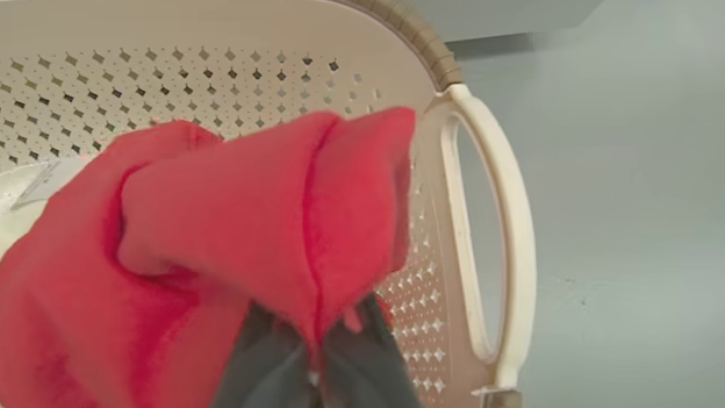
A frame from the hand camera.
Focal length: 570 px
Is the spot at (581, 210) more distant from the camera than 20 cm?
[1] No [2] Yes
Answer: 2
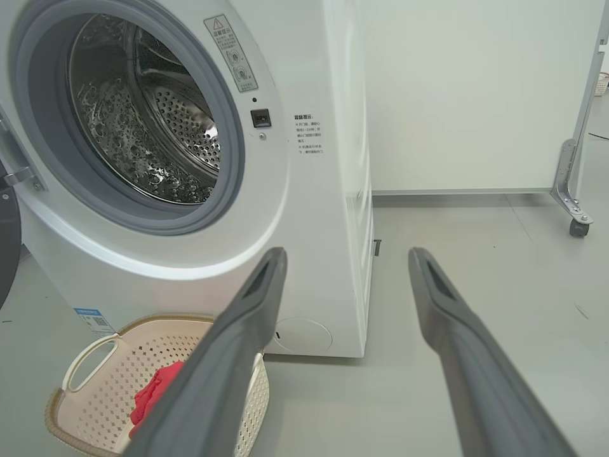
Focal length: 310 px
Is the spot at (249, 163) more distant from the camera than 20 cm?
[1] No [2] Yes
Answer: 2
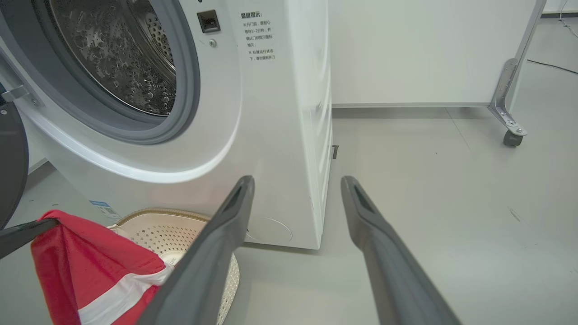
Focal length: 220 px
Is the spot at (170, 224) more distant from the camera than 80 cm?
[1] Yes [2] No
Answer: 2
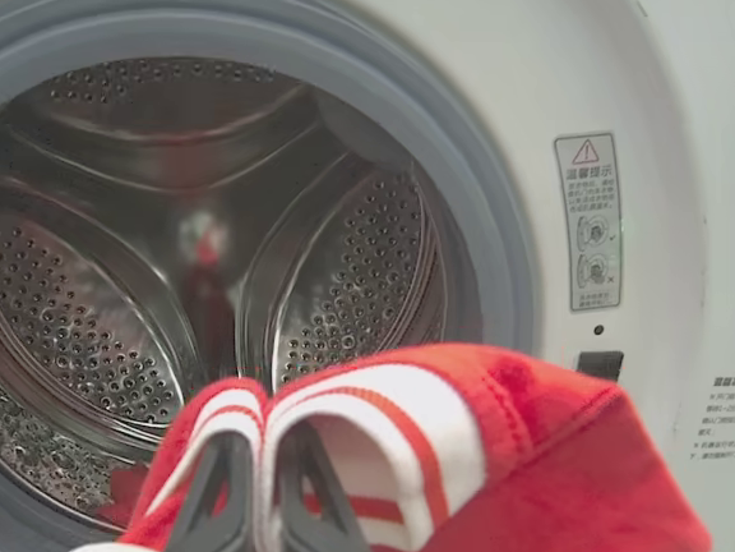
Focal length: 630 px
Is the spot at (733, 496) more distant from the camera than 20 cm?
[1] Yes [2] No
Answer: 1
